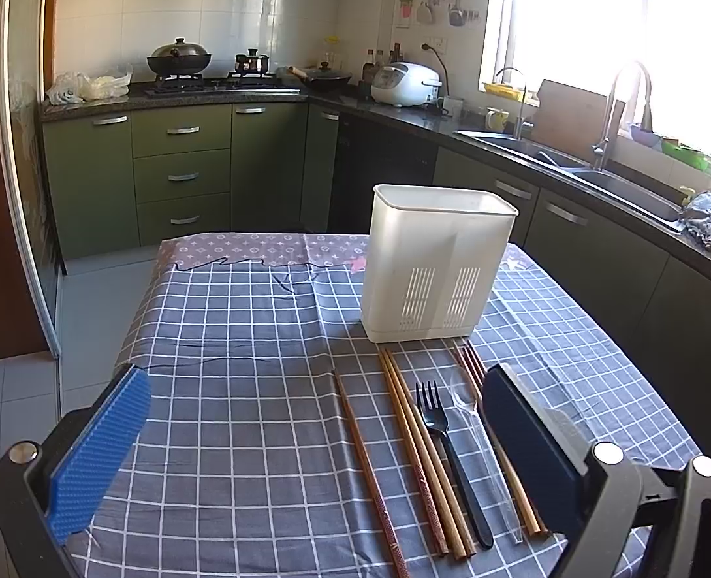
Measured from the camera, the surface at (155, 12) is 1.6 meters away.
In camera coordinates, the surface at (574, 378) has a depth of 0.4 meters.
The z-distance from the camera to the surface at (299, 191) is 2.1 meters.
